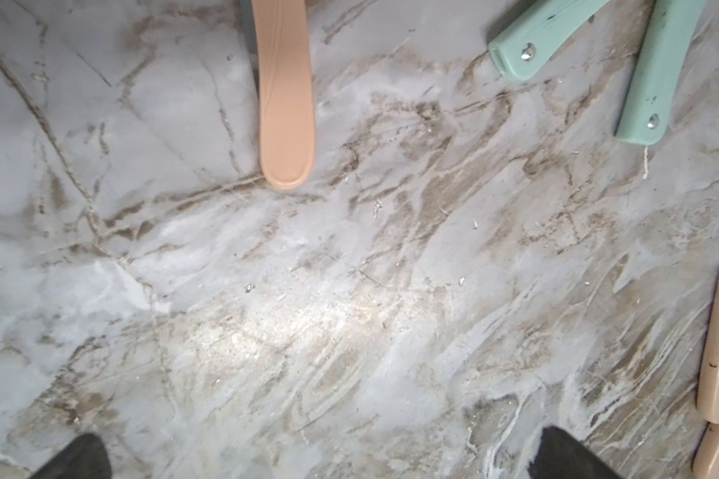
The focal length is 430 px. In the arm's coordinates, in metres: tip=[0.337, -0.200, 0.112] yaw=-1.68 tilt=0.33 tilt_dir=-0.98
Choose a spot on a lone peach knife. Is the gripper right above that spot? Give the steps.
Lone peach knife: pixel (280, 32)
Spot straight below the gripper: (263, 270)
Offset right in the picture ≈ 0.007 m
Offset up in the picture ≈ 0.090 m
Picture right, in the arm's axes = (cos(yaw), sin(yaw)) = (cos(-1.68), sin(-1.68)) = (-0.109, -0.994)
Picture up, in the arm's axes = (-sin(yaw), cos(yaw)) = (0.994, -0.109)
Move = offset right × picture right + offset up × picture up = 0.007 × (-0.109, -0.994) + 0.090 × (0.994, -0.109) = (0.089, -0.017) m
Goal = tip + move = (0.337, -0.200) + (0.089, -0.017) = (0.426, -0.217) m
Distance to move = √(0.089² + (-0.017)²) = 0.091 m
Lined up (within 0.02 m)? 0.091 ≥ 0.02, so no
